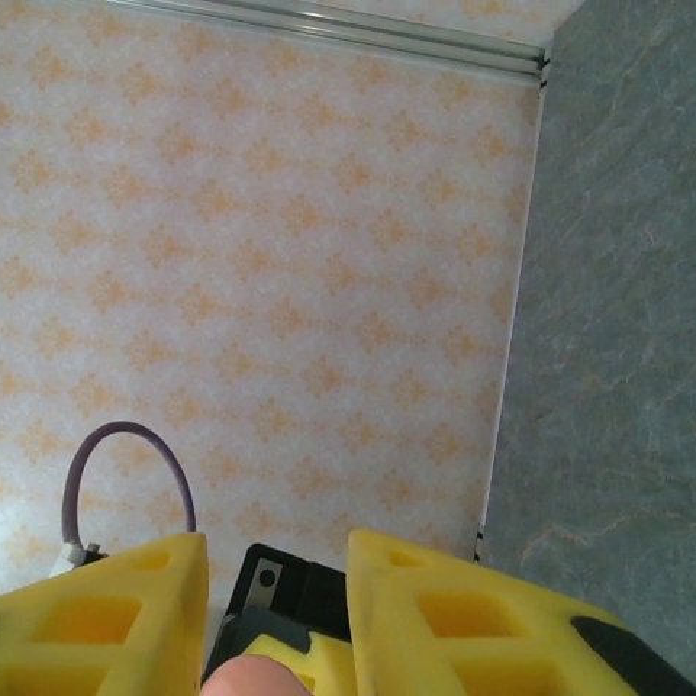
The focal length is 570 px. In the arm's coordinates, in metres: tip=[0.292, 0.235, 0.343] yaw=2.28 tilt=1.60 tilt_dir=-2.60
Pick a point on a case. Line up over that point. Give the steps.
Case: pixel (257, 676)
Spot straight below the gripper: right of the image
Offset right in the image ~ -0.032 m
Offset up in the image ~ 0.006 m
Image right, in the arm's axes = (cos(yaw), sin(yaw)) = (cos(2.28), sin(2.28)) = (-0.651, 0.759)
Image up, in the arm's axes = (-sin(yaw), cos(yaw)) = (-0.759, -0.651)
Move = offset right * image right + offset up * image up = -0.032 * (-0.651, 0.759) + 0.006 * (-0.759, -0.651) = (0.016, -0.028) m
Goal = tip + move = (0.292, 0.235) + (0.016, -0.028) = (0.308, 0.207) m
Length of the move = sqrt(0.016**2 + (-0.028)**2) = 0.032 m
Lined up before moving (within 0.02 m)? 0.032 >= 0.02, so no
